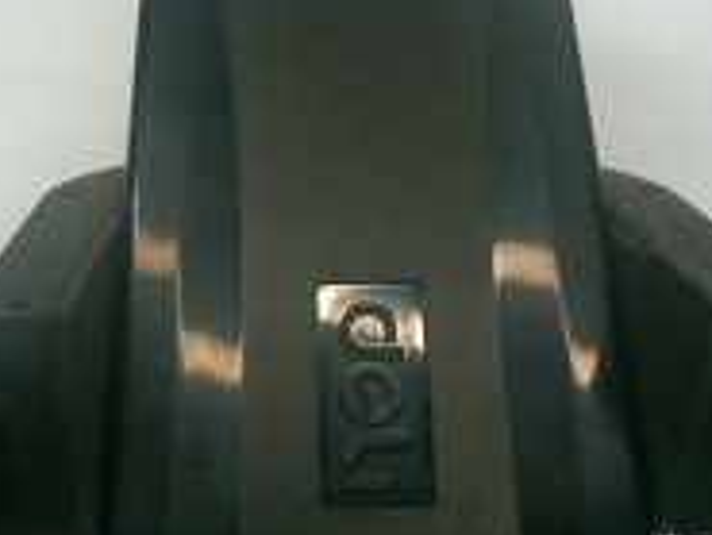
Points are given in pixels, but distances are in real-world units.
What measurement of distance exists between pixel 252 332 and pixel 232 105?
22 mm

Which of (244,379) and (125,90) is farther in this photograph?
(125,90)

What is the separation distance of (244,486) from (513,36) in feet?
0.163

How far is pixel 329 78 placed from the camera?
81 mm

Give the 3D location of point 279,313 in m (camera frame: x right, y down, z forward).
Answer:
(-0.007, 0.004, 0.075)

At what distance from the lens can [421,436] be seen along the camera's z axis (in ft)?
0.240

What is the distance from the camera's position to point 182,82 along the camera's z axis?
8.1 cm

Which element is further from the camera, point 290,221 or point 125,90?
point 125,90

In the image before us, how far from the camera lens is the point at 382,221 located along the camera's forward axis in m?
0.078

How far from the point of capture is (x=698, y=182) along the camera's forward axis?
180mm

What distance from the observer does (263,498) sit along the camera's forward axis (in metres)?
0.071

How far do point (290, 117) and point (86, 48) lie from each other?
0.129m

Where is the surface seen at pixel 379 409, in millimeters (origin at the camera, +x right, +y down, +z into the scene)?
(2, 12, 73)

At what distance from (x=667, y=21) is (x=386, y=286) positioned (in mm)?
154

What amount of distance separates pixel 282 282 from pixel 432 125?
0.069ft

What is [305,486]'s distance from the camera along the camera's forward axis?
7.1 centimetres

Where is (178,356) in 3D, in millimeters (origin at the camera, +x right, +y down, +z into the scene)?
(-16, 8, 74)

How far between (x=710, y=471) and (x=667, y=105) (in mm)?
133

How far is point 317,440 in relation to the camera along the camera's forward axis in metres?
0.072

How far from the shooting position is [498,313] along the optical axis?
0.251 feet

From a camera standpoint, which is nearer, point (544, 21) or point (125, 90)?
point (544, 21)
